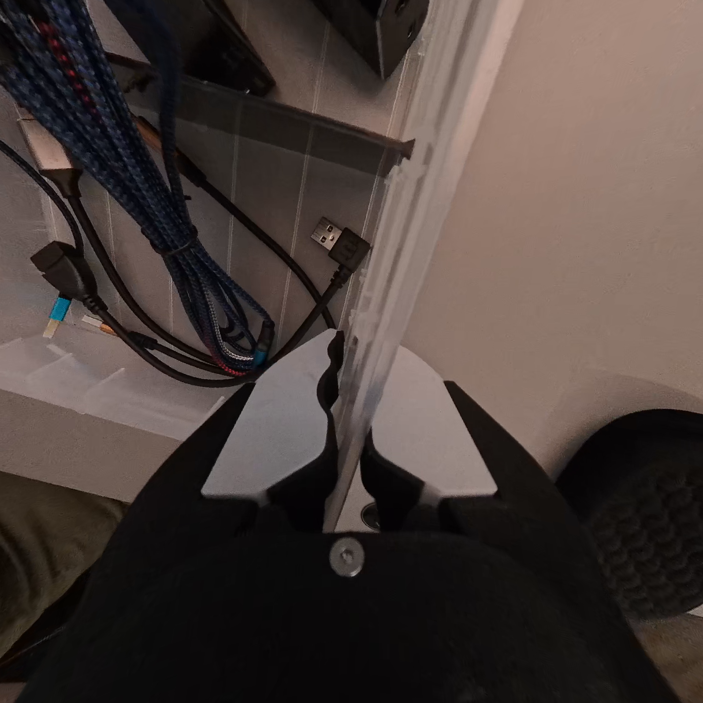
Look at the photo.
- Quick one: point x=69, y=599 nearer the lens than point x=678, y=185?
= No
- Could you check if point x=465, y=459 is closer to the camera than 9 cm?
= Yes
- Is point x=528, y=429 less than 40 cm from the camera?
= Yes
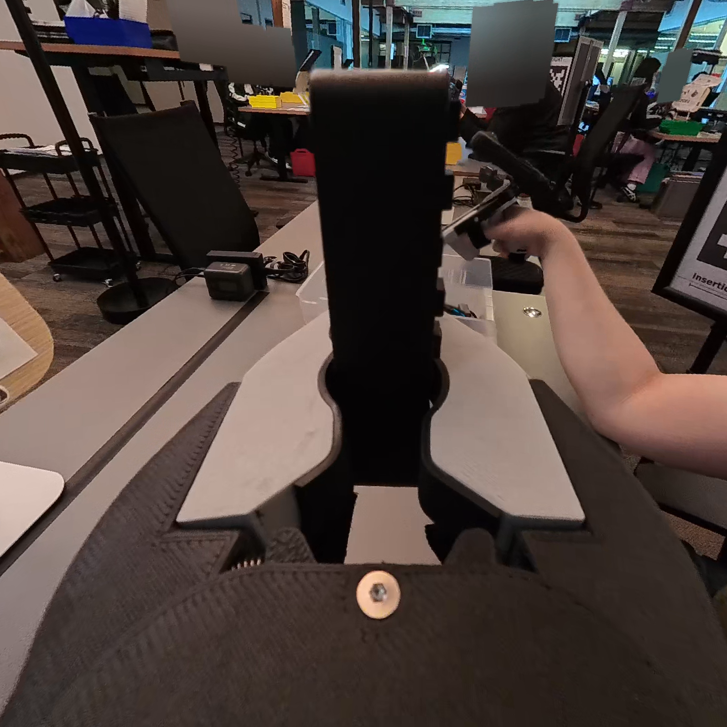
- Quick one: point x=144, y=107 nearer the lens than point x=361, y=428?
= No
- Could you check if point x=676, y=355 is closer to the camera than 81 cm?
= No
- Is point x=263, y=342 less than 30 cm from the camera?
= No
